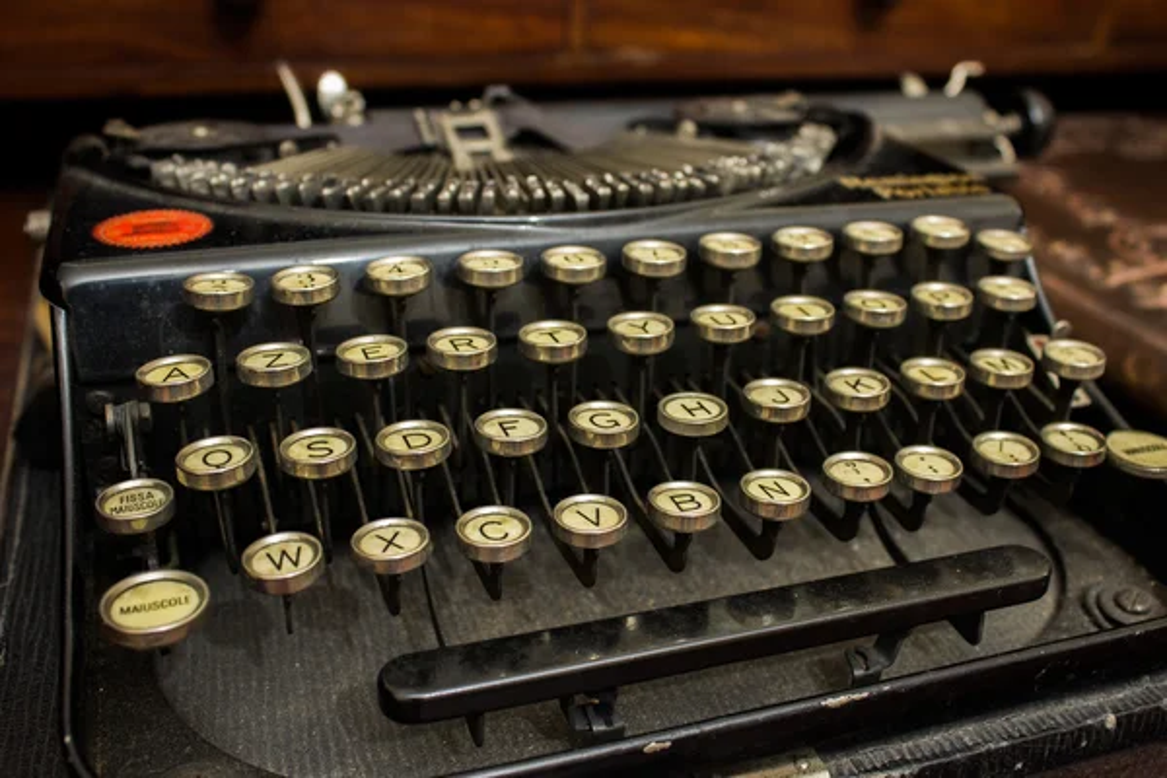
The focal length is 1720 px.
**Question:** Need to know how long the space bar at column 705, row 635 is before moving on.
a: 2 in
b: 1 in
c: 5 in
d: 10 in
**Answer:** c

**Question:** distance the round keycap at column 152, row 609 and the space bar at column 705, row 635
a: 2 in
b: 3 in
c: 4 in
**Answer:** c

